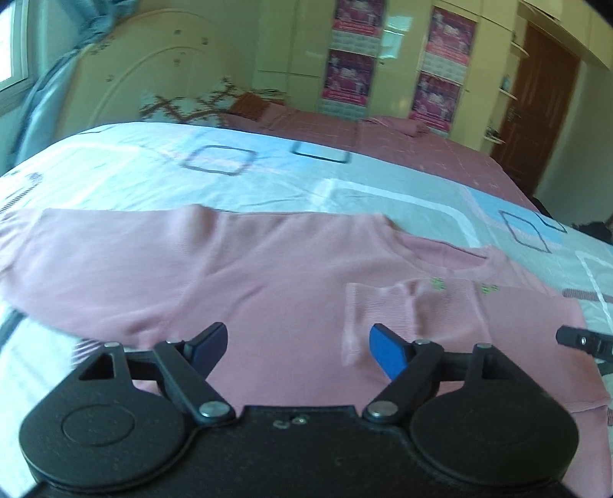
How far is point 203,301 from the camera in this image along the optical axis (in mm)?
225

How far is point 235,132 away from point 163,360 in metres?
0.552

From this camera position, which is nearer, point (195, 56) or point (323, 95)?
point (195, 56)

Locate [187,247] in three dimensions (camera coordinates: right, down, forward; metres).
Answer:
(-0.112, -0.013, 0.271)

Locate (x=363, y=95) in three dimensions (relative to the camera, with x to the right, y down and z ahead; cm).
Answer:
(52.3, -136.1, 203.4)

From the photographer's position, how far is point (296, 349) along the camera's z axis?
20.7 centimetres

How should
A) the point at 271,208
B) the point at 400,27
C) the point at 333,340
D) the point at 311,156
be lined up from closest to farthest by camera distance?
the point at 333,340, the point at 271,208, the point at 311,156, the point at 400,27

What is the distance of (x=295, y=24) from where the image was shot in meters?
1.718

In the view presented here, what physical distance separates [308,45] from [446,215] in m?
2.213

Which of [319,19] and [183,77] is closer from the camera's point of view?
[183,77]

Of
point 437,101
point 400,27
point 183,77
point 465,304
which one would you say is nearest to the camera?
point 465,304

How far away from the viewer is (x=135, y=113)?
92.6cm

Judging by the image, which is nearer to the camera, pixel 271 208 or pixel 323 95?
pixel 271 208

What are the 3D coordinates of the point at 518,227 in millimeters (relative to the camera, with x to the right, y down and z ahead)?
(412, -61, 419)

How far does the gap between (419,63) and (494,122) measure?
45.00 inches

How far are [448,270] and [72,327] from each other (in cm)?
38.4

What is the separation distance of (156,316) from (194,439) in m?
0.182

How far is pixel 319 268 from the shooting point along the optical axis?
274 millimetres

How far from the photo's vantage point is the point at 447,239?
1.159 feet

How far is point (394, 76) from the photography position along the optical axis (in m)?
1.872

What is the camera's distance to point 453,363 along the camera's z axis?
86 mm

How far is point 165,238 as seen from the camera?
0.281 meters

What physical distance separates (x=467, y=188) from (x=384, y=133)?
1094 mm
